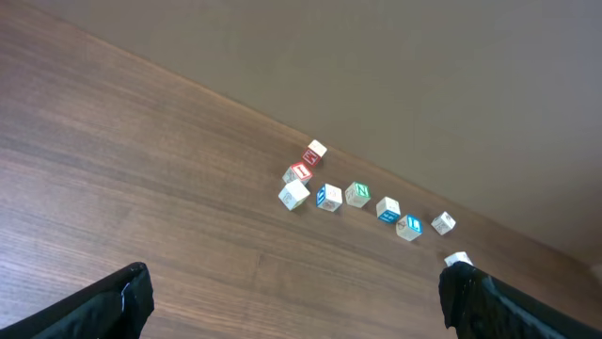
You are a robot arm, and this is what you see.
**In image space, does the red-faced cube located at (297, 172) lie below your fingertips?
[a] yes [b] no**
[b] no

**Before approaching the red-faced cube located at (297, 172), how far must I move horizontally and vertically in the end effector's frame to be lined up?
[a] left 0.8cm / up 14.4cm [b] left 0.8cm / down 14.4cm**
[b] left 0.8cm / down 14.4cm

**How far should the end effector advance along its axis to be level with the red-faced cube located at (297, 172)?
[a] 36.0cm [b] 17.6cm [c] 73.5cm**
[a] 36.0cm

